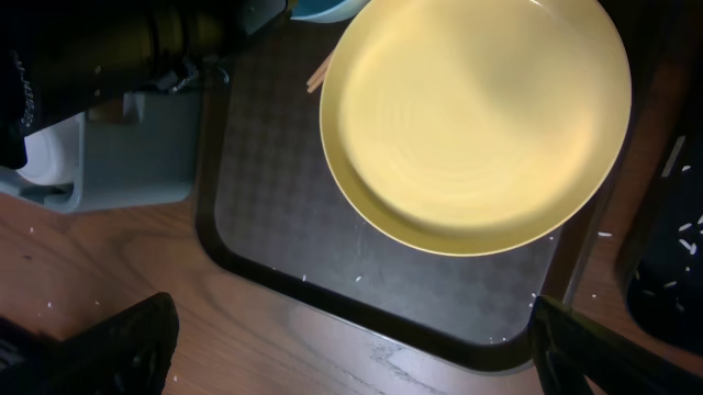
After going 40 centimeters forward, am I still short of the black tray at x=283, y=234?
A: No B: Yes
A

How far are the tips of the gripper jaws from the yellow plate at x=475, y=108?
A: 4.8 centimeters B: 19.1 centimeters C: 9.5 centimeters D: 2.4 centimeters
B

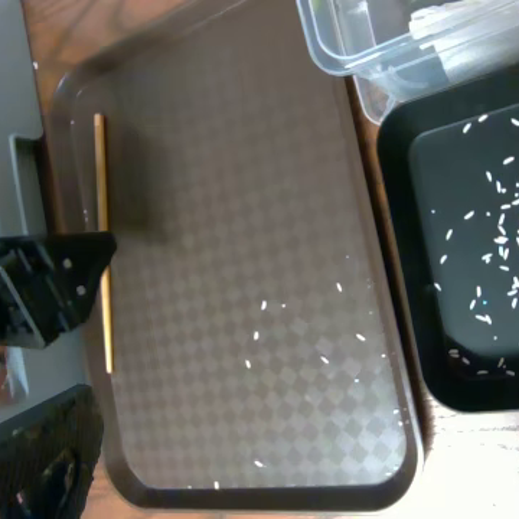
After going 60 centimeters forward, am I still short of the brown tray at x=241, y=221?
A: No B: Yes
A

How far are the tips of the gripper jaws from the black tray at x=434, y=163?
A: 25.0 centimeters B: 48.8 centimeters C: 12.8 centimeters
A

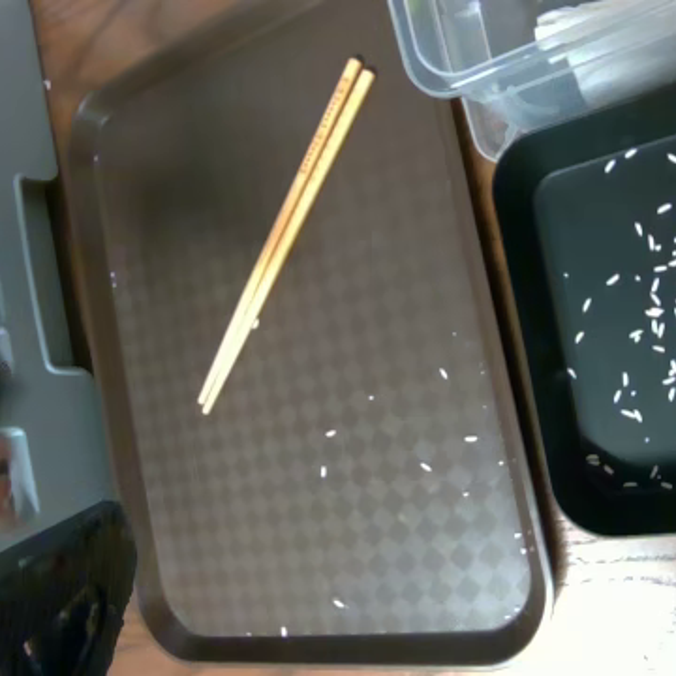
After going 15 centimeters forward, am I still short of the black tray at x=568, y=216?
A: Yes B: No
A

How far are the tips of the gripper jaws from the brown tray at x=380, y=556?
A: 45.4 centimeters B: 28.1 centimeters
B

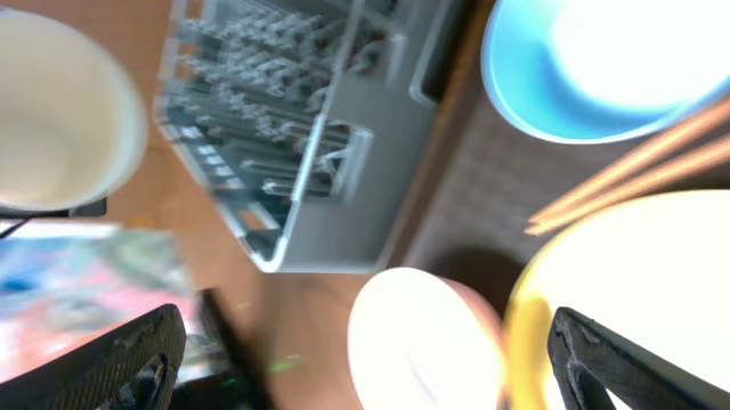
After going 70 centimeters forward, am I still short of the grey dish rack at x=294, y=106?
A: Yes B: No
B

